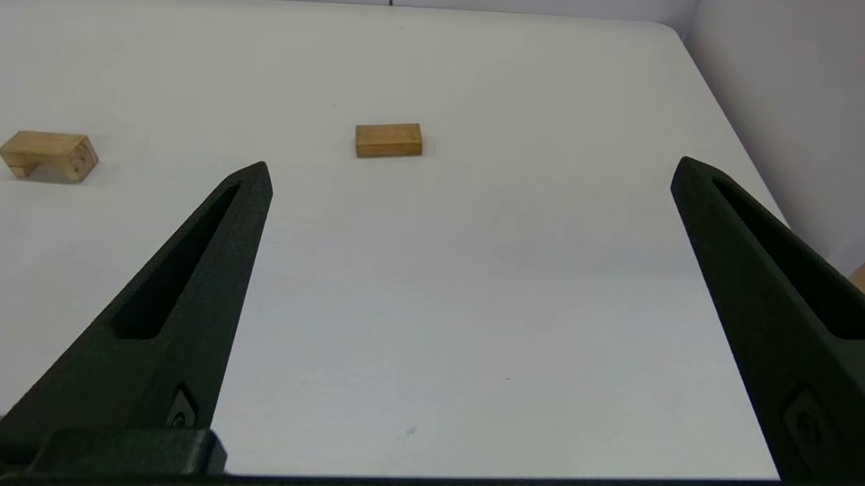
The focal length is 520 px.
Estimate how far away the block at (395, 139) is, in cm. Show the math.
Real size ≈ 5.6 cm
Edge pixels: (356, 141), (421, 138)
Size in the image = √((421 - 356)² + (141 - 138)²) = 65 px
Distance = focal length × real size / size in the image = 520 × 5.6 / 65 = 44.8 cm
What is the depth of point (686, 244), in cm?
38.6
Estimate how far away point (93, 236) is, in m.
0.385
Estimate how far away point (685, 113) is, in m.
0.508
